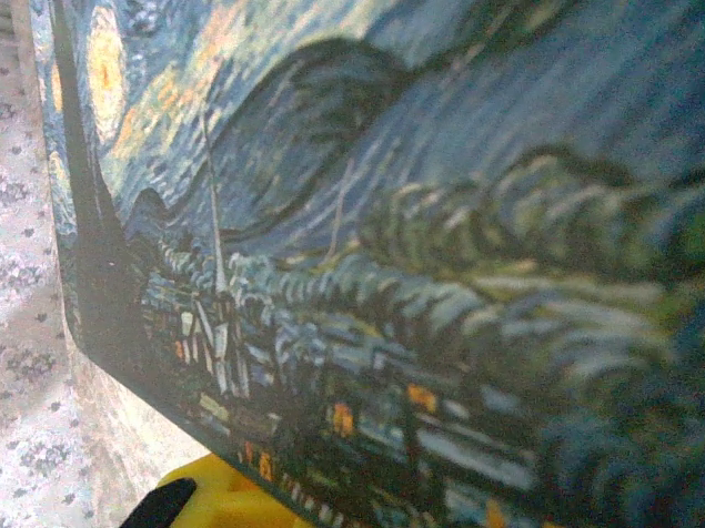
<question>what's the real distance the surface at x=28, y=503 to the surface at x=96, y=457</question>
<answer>~4.7 inches</answer>
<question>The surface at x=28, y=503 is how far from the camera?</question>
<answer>~19.4 inches</answer>
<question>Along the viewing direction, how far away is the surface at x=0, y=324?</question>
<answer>~20.0 inches</answer>
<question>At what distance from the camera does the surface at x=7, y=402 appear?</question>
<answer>~19.6 inches</answer>
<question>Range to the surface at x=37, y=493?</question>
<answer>~19.7 inches</answer>
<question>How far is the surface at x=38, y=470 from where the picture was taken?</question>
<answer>~19.8 inches</answer>
